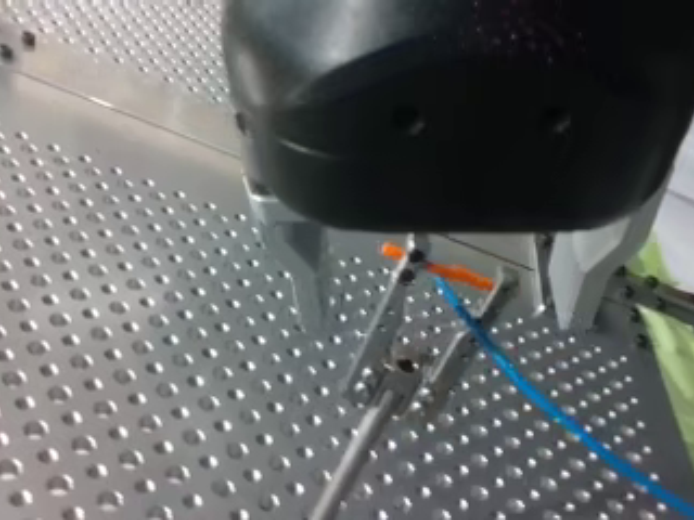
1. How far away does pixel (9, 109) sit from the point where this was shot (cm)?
44.4 cm
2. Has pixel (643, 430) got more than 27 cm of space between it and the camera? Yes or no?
Yes
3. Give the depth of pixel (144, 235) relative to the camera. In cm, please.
39.4 cm
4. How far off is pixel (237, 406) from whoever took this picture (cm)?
32.0 cm
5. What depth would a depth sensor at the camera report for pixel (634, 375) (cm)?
43.8 cm
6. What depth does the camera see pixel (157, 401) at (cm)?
30.9 cm
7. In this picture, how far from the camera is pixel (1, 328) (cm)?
31.5 cm
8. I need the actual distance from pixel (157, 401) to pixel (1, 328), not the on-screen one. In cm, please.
7.9 cm
